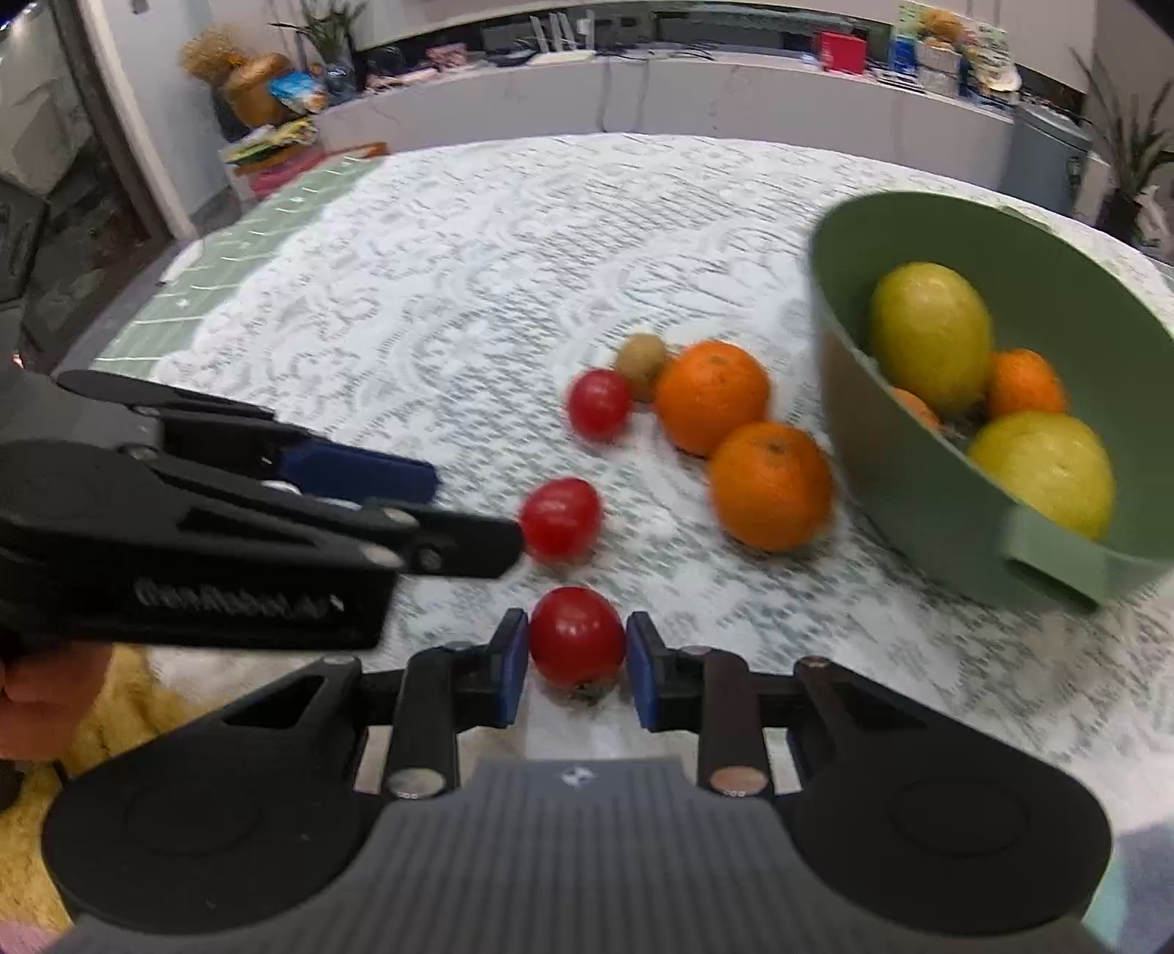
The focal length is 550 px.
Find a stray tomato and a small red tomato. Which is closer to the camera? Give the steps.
Stray tomato: at (560, 518), depth ≈ 18.1 cm
Small red tomato: at (577, 630), depth ≈ 13.6 cm
Comparison: 13.6 < 18.1
Closer to the camera: small red tomato
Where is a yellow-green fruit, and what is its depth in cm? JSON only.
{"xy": [931, 323], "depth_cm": 17.7}
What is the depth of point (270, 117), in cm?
158.9
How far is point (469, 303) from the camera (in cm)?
30.7
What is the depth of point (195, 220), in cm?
193.6
